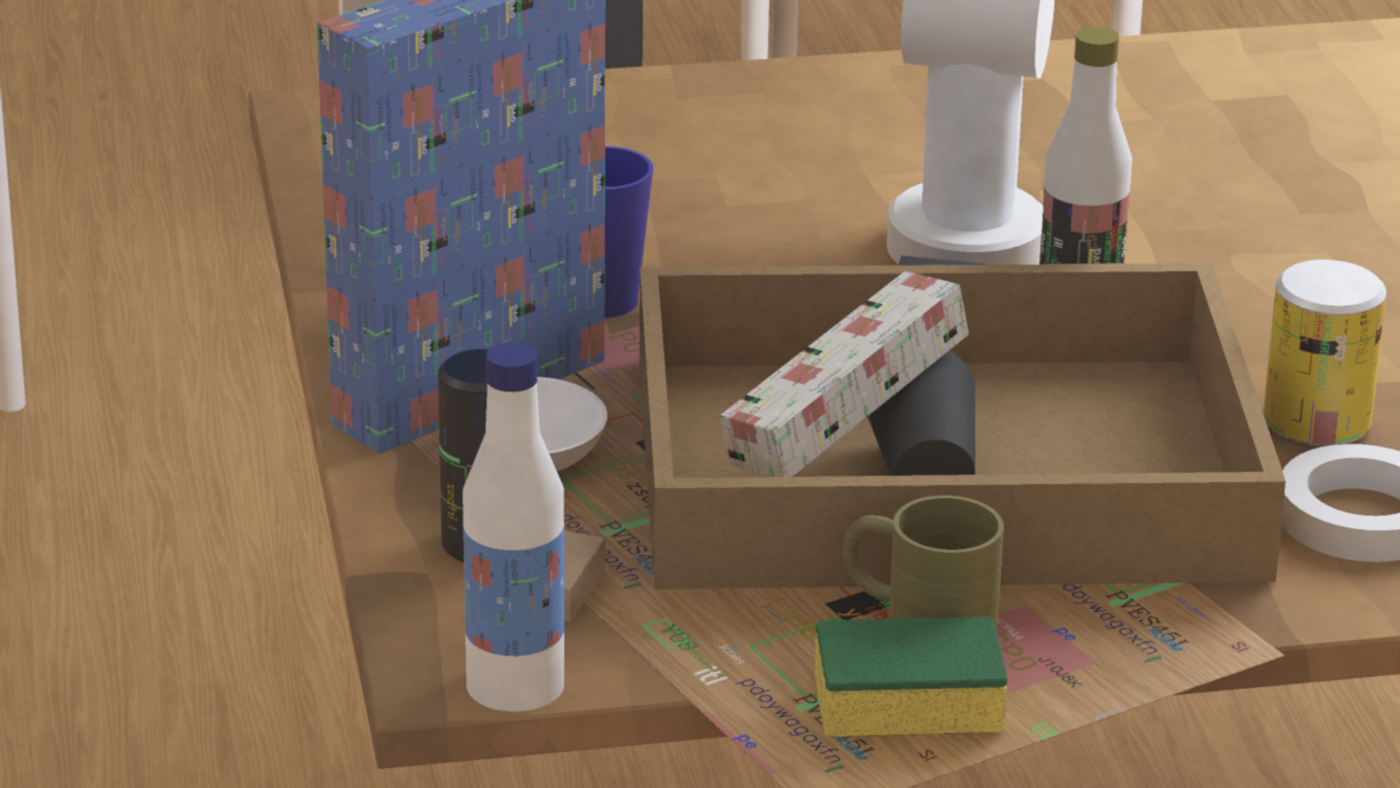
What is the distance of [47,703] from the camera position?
351.8 cm

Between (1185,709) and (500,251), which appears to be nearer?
(500,251)

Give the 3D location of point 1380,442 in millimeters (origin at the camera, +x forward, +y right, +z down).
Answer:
(2710, 465, 33)

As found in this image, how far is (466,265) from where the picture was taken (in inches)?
104.84

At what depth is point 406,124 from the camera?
2.576 m

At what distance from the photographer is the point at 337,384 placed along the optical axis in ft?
8.811

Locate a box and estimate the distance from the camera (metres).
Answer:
(844, 375), 2.561 metres

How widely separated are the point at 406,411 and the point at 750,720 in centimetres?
40.2

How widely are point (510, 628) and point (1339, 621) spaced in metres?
0.535

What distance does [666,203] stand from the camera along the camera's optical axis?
9.881 feet

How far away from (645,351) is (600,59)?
201 mm

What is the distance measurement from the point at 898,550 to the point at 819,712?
0.113 m

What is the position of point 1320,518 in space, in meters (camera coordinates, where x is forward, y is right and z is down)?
(2.574, 0.403, 0.081)

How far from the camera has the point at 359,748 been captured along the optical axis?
346.4 cm

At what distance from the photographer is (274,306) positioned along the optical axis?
4.173 metres

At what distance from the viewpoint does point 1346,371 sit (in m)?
2.670

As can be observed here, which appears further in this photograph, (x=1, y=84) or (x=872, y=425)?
(x=1, y=84)
